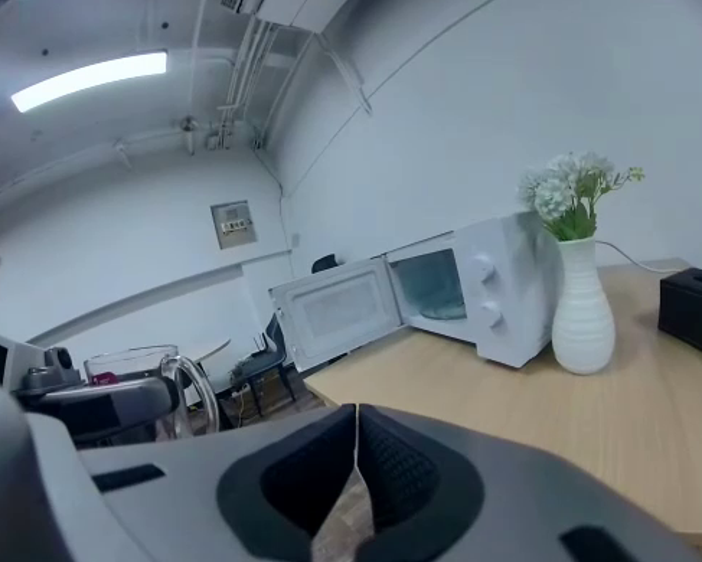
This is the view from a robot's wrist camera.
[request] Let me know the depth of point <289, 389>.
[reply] approximately 195 cm
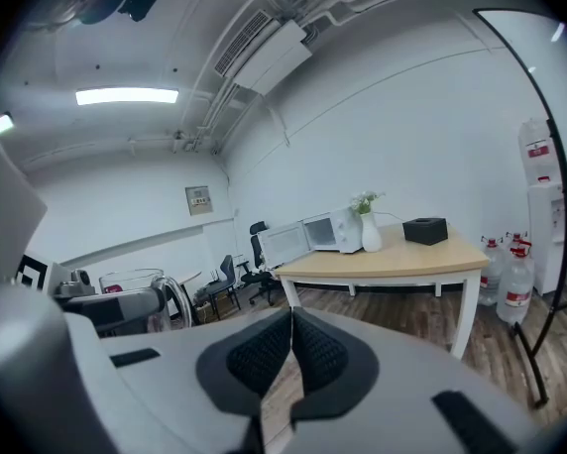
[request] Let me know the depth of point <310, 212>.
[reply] approximately 192 cm
